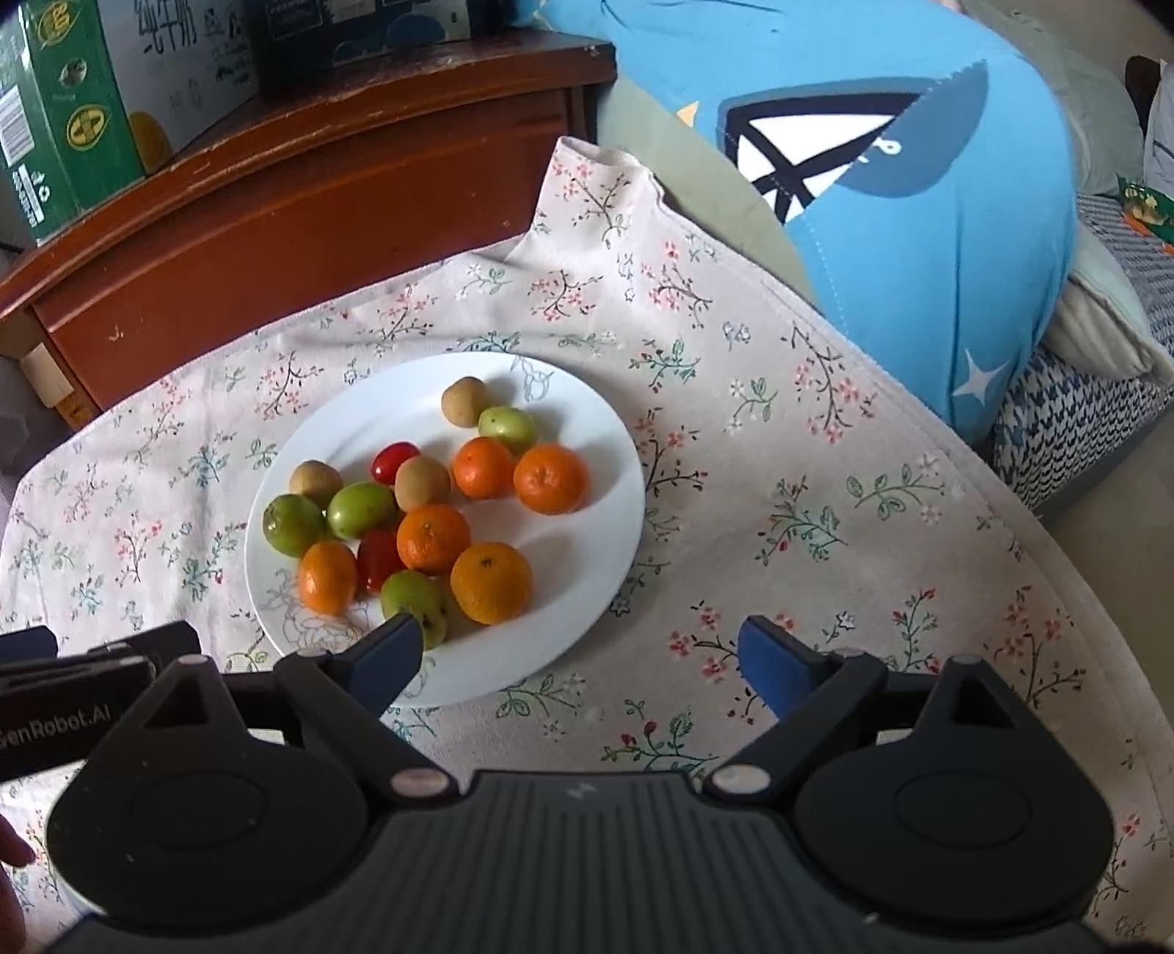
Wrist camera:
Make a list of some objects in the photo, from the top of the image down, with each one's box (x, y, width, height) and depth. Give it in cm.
1. blue pillow: [514, 0, 562, 443], 13.2 cm
2. brown wooden cabinet: [0, 32, 614, 380], 30.1 cm
3. white plate: [244, 353, 401, 354], 23.8 cm
4. green jujube fruit: [478, 406, 61, 50], 26.5 cm
5. orange tangerine: [451, 437, 63, 63], 25.3 cm
6. red cherry tomato: [371, 442, 49, 44], 26.4 cm
7. orange tangerine: [513, 444, 77, 71], 24.0 cm
8. green jujube fruit: [327, 481, 72, 59], 24.0 cm
9. green jujube fruit: [263, 493, 64, 65], 23.0 cm
10. orange tangerine: [396, 503, 75, 73], 22.8 cm
11. red cherry tomato: [357, 528, 48, 67], 23.2 cm
12. orange tangerine: [298, 540, 61, 76], 21.5 cm
13. orange tangerine: [449, 542, 84, 83], 21.1 cm
14. green jujube fruit: [380, 569, 68, 82], 21.1 cm

